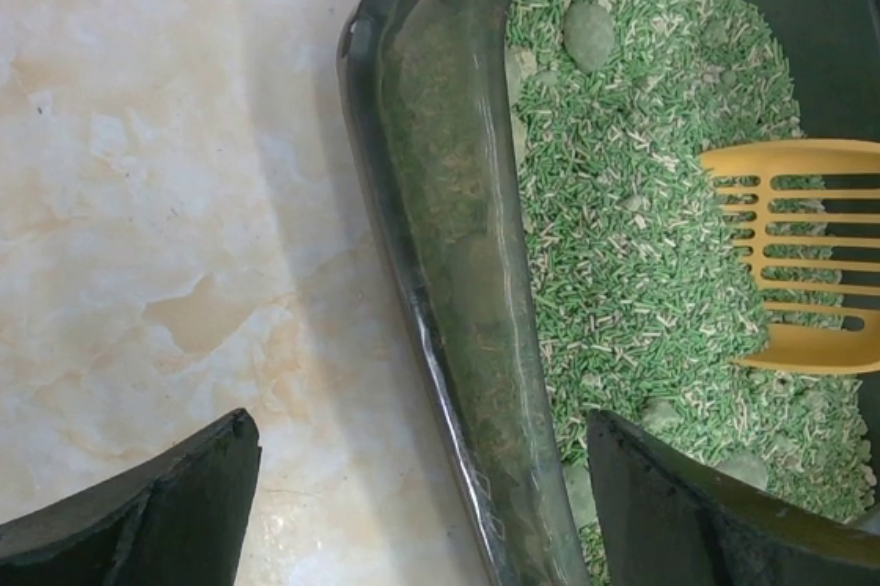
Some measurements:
**Question:** What is the remaining forward travel for the fingers to reach the green litter at column 648, row 303 in mm? No need to be exact.
**Answer:** 108 millimetres

**Question:** The distance from the gripper fingertips to the yellow slotted scoop at column 860, row 183 is what in mm? No need to be exact.
**Answer:** 252 millimetres

**Question:** How much lateral travel brings the tool tip in line with the green litter at column 648, row 303 in mm? No need to be exact.
**Answer:** right: 98 millimetres

